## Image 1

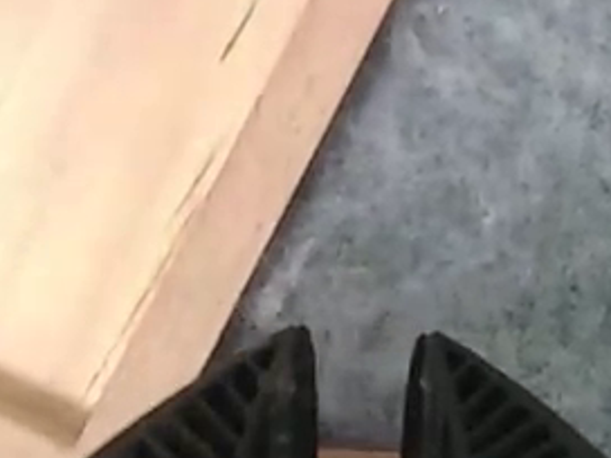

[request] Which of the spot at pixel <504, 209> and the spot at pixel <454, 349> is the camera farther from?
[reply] spot at pixel <504, 209>
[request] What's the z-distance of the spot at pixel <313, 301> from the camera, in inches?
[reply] 5.7
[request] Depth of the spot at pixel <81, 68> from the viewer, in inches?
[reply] 5.6
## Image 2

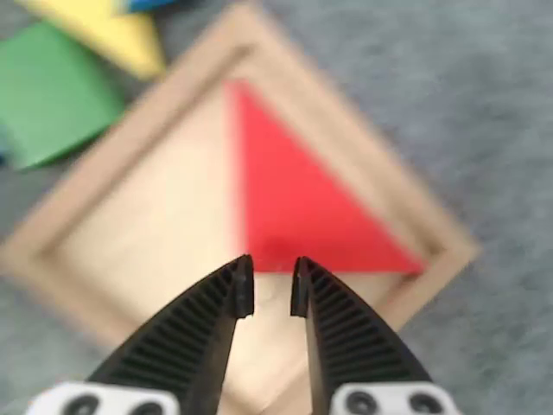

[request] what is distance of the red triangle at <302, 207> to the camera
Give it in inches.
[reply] 5.5
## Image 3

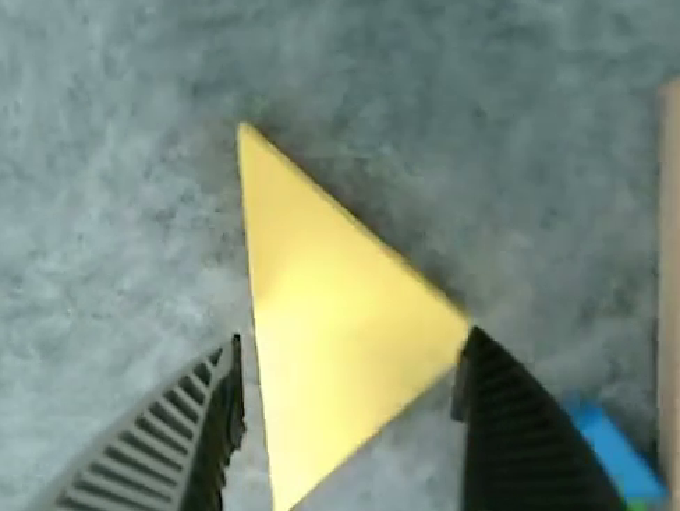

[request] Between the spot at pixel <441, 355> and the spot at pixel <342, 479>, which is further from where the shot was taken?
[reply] spot at pixel <342, 479>
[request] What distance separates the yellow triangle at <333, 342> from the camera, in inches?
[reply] 5.2
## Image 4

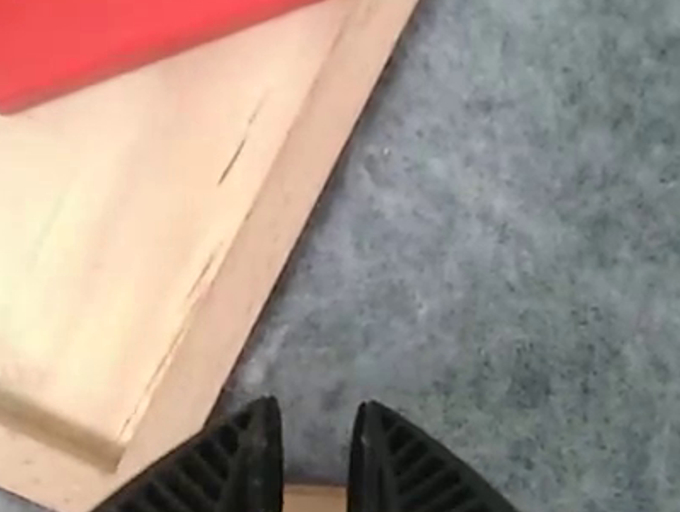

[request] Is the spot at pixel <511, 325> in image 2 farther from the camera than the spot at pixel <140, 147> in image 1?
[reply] yes
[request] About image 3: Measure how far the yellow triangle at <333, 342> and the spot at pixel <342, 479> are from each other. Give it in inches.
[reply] 1.8
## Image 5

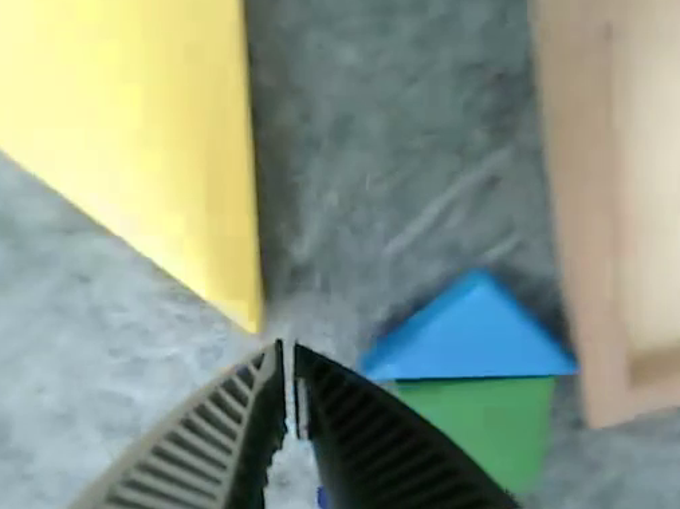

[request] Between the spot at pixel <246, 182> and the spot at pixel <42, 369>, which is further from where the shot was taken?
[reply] spot at pixel <42, 369>
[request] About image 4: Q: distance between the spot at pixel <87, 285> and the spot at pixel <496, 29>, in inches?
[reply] 3.6
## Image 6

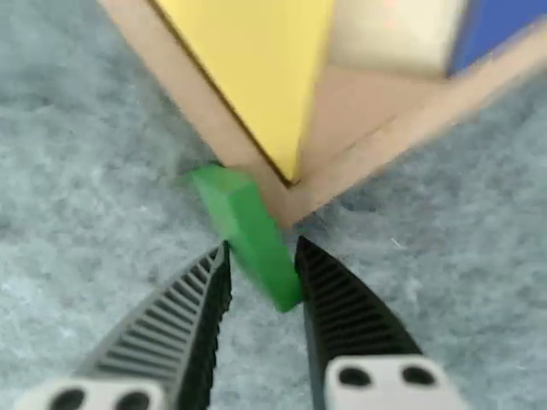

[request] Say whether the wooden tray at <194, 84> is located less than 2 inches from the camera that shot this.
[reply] no
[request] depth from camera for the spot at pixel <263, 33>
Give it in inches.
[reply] 3.9
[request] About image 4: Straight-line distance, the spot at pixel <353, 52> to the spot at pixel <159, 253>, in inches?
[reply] 2.0
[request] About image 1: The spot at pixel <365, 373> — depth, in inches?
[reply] 5.8
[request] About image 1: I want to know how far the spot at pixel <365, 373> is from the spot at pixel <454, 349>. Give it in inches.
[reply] 1.0
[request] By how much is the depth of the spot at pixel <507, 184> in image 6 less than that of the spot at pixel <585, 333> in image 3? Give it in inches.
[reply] 0.8
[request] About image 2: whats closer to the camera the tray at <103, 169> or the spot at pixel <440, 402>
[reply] spot at pixel <440, 402>
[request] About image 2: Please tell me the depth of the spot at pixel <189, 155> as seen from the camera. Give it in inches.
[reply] 5.4
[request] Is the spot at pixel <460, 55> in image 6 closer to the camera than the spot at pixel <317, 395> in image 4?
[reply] yes
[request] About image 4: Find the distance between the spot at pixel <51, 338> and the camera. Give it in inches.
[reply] 5.5
